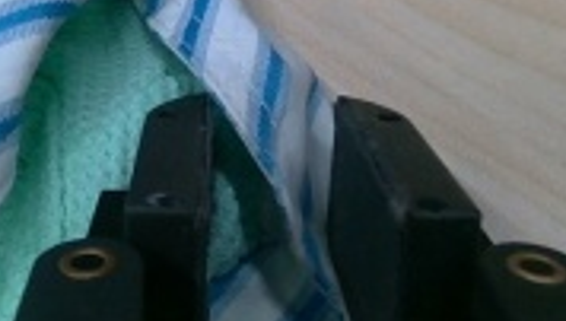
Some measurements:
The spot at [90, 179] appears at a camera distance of 9.5 centimetres.
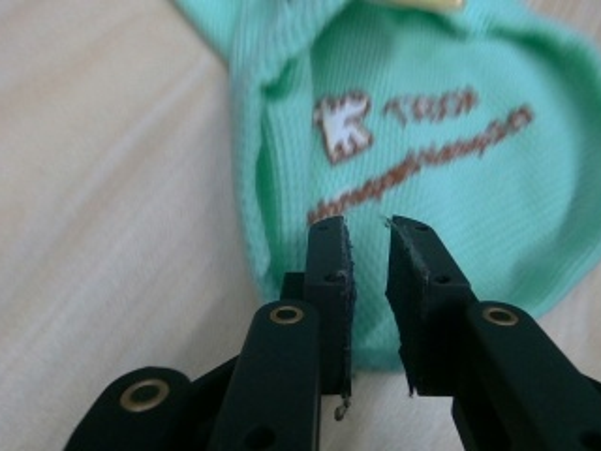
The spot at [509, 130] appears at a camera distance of 13.3 centimetres.
